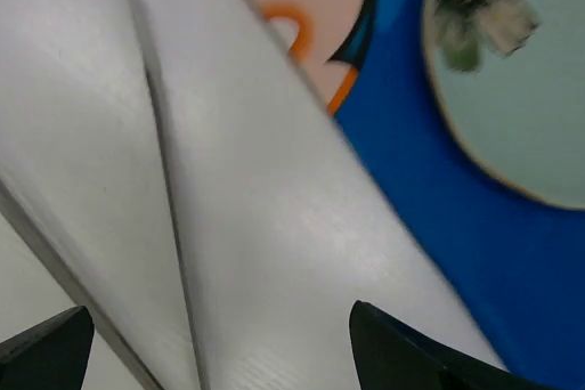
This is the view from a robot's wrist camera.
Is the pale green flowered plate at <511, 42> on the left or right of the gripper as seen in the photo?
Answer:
My answer: right.
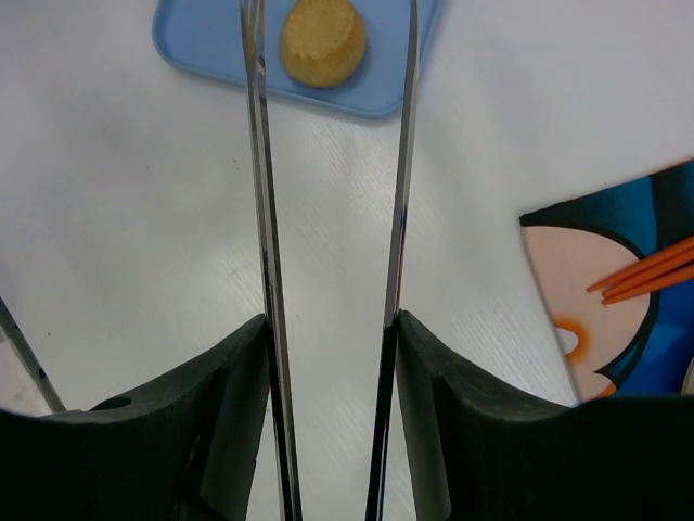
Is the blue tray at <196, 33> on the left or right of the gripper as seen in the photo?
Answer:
My answer: left.
